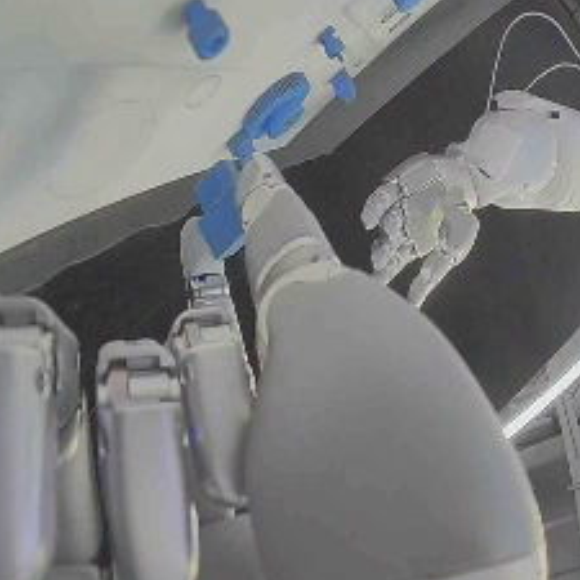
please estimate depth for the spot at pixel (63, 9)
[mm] ~65 millimetres.
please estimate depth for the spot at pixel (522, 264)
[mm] ~1173 millimetres.
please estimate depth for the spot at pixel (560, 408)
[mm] ~2317 millimetres.
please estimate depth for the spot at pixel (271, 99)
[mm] ~248 millimetres.
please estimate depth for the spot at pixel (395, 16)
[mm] ~253 millimetres.
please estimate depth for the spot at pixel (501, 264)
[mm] ~1185 millimetres.
